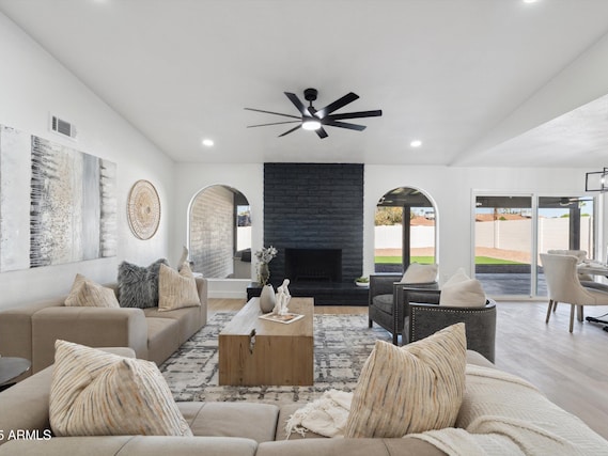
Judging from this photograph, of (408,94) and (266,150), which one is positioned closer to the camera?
(408,94)

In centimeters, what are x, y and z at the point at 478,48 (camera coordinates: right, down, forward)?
(160, -165, 280)

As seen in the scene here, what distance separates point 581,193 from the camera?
5519 millimetres

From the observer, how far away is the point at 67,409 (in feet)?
2.96

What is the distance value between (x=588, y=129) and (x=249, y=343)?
4.36 meters

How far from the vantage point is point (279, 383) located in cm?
248

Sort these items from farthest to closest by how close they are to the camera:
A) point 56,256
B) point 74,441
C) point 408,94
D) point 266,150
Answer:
point 266,150 > point 408,94 > point 56,256 > point 74,441

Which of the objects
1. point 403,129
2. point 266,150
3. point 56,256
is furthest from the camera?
point 266,150

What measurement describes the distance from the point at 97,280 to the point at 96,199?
0.92 metres

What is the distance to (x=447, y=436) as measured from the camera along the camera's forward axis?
788 mm

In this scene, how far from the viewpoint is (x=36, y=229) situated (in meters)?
2.82

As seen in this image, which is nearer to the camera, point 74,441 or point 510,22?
point 74,441

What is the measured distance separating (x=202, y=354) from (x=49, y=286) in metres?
1.52

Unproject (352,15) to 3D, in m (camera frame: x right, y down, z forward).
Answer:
(0.39, -1.72, 2.51)

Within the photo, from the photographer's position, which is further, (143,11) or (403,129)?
(403,129)

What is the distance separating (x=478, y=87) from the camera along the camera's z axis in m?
3.39

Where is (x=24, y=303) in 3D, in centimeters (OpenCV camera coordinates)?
(-234, 64, 271)

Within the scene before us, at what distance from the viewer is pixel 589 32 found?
8.37 ft

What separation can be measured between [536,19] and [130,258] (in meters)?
5.13

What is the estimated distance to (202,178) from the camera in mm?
5900

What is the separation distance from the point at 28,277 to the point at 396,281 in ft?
12.1

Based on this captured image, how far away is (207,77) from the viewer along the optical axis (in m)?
3.41

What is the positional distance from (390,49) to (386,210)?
3818 mm
